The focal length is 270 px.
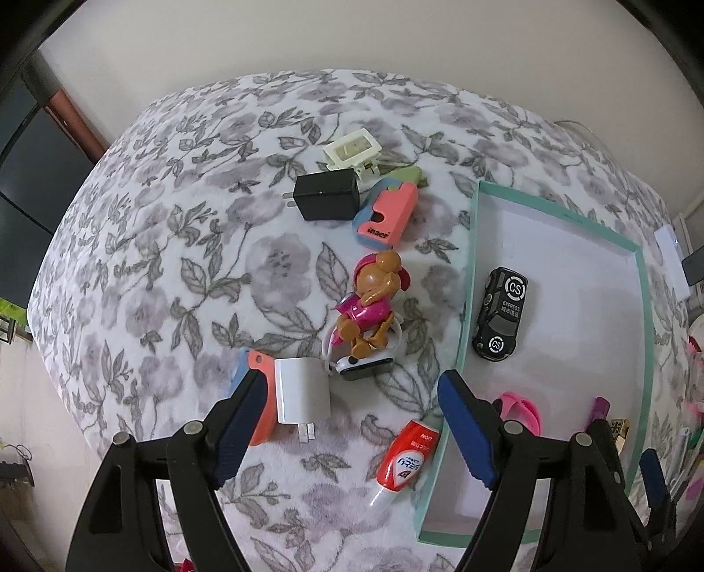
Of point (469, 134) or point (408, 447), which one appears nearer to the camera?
point (408, 447)

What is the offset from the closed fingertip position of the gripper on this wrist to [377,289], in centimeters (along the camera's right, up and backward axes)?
(1.6, 4.3, -3.3)

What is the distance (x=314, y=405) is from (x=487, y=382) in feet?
0.42

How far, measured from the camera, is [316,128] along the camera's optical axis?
28.8 centimetres

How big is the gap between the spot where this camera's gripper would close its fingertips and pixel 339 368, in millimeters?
42

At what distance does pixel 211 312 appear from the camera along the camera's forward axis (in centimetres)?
22.5

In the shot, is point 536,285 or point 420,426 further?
point 536,285

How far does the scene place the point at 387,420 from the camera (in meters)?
0.18

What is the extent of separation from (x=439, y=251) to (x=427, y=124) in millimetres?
185

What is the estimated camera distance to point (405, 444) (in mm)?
161

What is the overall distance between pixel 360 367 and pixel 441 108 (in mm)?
349

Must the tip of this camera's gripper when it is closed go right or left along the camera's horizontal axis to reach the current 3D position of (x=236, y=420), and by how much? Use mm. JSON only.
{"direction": "left", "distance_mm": 39}

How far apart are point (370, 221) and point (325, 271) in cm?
5.6

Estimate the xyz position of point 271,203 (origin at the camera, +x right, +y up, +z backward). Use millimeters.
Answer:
(-82, 102, -256)

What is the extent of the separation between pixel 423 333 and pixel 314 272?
10.3 centimetres

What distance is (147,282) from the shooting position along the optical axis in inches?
9.63

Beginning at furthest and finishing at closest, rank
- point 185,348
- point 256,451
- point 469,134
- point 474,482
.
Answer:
point 469,134, point 185,348, point 256,451, point 474,482

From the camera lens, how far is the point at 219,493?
0.17m

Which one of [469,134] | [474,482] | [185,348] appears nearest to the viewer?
[474,482]

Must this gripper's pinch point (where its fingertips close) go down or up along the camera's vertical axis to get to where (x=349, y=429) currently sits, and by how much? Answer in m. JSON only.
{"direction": "down", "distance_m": 0.059}

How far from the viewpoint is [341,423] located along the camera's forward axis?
0.614 feet

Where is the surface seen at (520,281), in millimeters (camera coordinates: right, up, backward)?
(127, 16, -174)

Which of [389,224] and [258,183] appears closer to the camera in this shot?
[389,224]

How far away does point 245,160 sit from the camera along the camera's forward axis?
28.5 cm

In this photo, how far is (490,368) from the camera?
0.18m

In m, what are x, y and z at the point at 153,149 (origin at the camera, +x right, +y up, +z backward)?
(-0.366, 0.284, -0.341)

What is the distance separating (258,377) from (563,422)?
0.24m
